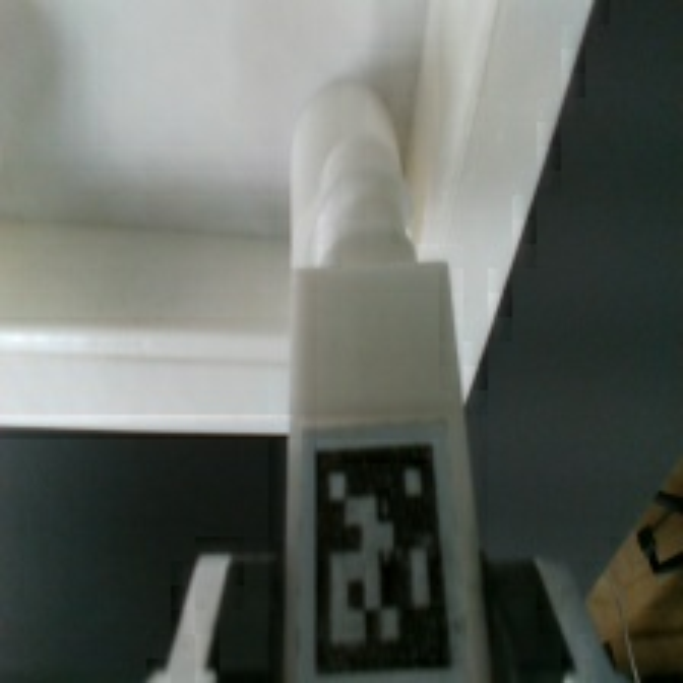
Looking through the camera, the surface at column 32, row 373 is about 14.0 centimeters away.
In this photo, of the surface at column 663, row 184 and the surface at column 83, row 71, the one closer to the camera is the surface at column 83, row 71.
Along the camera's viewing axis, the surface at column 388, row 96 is 14.1 centimeters out.
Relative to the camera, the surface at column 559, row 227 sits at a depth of 17.0 centimeters.
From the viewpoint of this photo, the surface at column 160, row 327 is 13.9 centimeters away.
